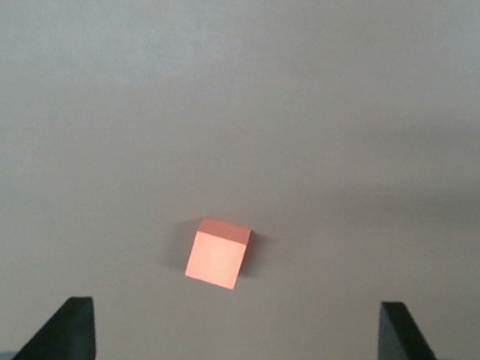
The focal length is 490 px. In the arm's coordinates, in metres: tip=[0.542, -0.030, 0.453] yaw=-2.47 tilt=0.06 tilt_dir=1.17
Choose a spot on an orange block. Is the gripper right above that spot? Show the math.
Orange block: at (220, 241)
Spot straight below the gripper: (278, 151)
Offset right in the picture ≈ -0.070 m
Offset up in the picture ≈ -0.103 m
Picture right, in the arm's axes = (cos(yaw), sin(yaw)) = (cos(-2.47), sin(-2.47)) = (-0.783, -0.622)
Picture up, in the arm's axes = (-sin(yaw), cos(yaw)) = (0.622, -0.783)
Move = offset right × picture right + offset up × picture up = -0.070 × (-0.783, -0.622) + (-0.103) × (0.622, -0.783) = (-0.009, 0.124) m
Target = tip + move = (0.542, -0.030) + (-0.009, 0.124) = (0.533, 0.094) m
Length of the move = √((-0.009)² + 0.124²) = 0.124 m
Lined up (within 0.02 m)? 0.124 ≥ 0.02, so no
